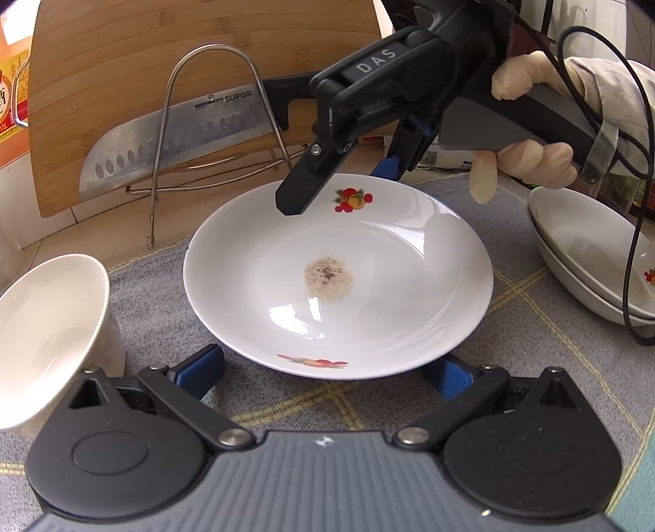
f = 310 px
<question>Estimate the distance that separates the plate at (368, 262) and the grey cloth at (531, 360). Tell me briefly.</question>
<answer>Somewhere around 12.3 cm.</answer>
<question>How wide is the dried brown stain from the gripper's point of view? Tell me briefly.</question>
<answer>About 2.9 cm.</answer>
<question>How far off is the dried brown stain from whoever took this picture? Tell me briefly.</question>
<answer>About 19.0 cm.</answer>
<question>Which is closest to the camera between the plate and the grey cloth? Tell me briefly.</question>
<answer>It's the grey cloth.</answer>
